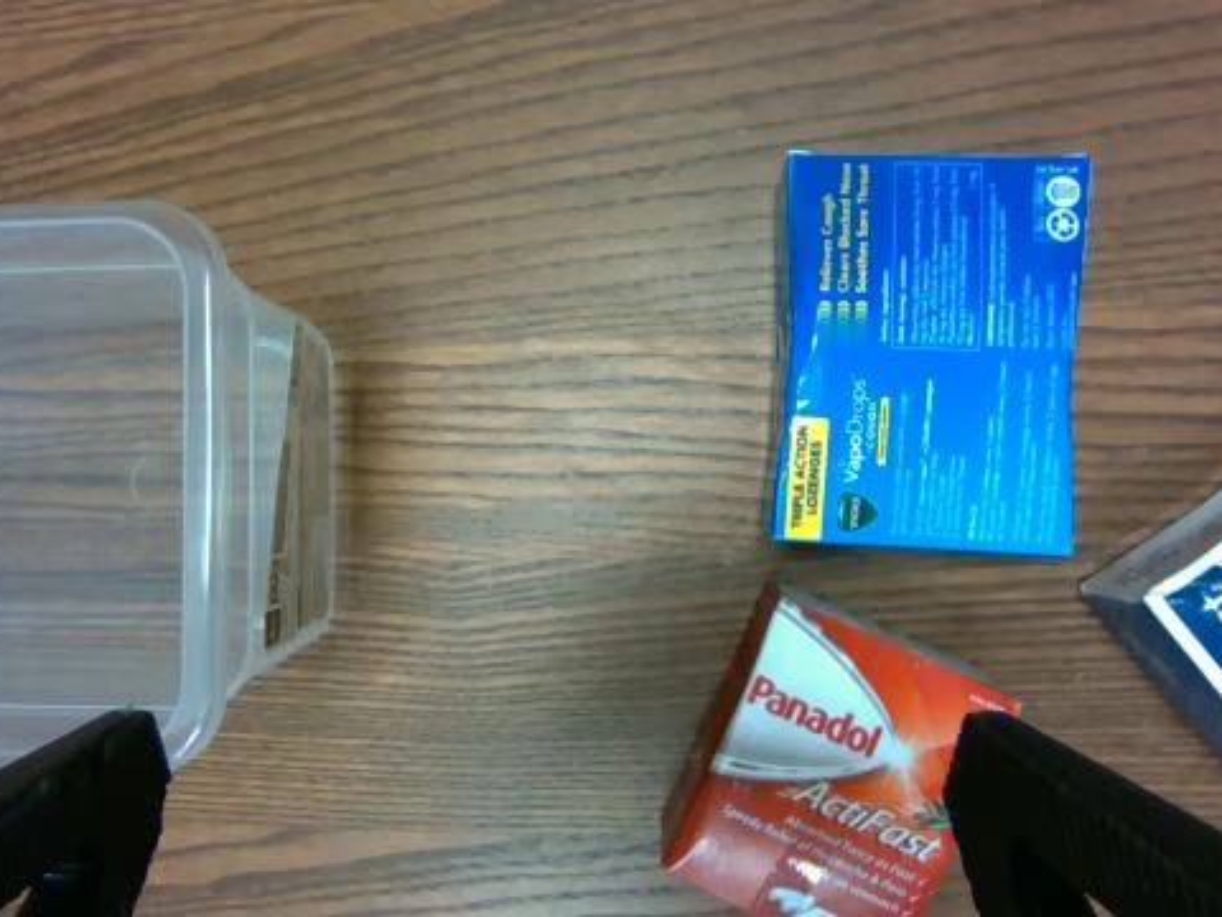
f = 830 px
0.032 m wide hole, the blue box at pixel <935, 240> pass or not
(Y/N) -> N
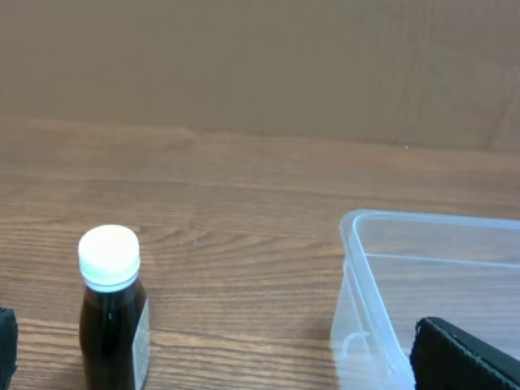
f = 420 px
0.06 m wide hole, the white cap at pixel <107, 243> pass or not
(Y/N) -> Y
